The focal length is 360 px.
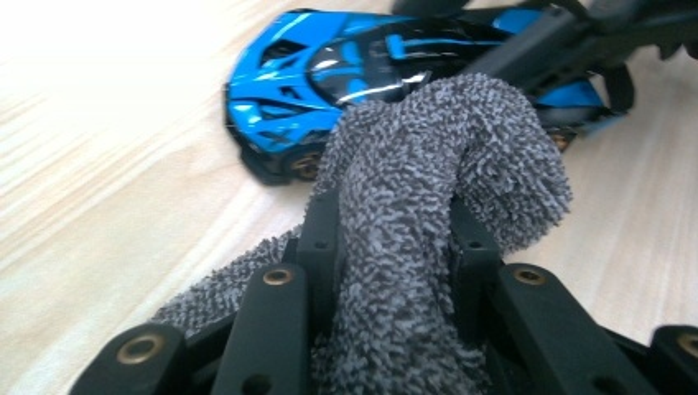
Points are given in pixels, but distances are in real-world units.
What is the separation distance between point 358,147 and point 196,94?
0.316 feet

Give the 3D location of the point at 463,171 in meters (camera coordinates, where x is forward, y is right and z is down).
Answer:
(0.086, 0.027, -0.006)

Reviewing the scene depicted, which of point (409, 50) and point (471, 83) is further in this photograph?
point (409, 50)

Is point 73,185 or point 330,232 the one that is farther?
point 73,185

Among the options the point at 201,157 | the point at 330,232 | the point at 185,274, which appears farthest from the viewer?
the point at 201,157

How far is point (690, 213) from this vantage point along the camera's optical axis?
0.150 metres

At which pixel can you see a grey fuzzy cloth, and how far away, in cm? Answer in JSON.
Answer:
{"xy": [428, 204], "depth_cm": 7.2}

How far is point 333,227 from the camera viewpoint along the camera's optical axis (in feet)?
0.257

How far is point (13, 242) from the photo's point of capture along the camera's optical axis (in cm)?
11.8

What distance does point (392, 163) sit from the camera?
76 millimetres

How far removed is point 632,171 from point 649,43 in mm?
81

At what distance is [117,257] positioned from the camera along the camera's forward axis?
119mm

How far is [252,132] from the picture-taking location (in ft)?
0.409

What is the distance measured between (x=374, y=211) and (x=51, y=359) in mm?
107

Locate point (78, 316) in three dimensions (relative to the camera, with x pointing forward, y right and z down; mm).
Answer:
(110, -84, 37)

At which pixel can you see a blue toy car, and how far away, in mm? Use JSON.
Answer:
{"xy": [330, 78], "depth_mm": 131}

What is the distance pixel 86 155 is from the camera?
0.441 feet

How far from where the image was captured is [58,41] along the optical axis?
158 millimetres

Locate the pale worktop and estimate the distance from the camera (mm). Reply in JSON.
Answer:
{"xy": [106, 165], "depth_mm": 133}

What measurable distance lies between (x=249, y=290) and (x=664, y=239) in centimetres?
16.4
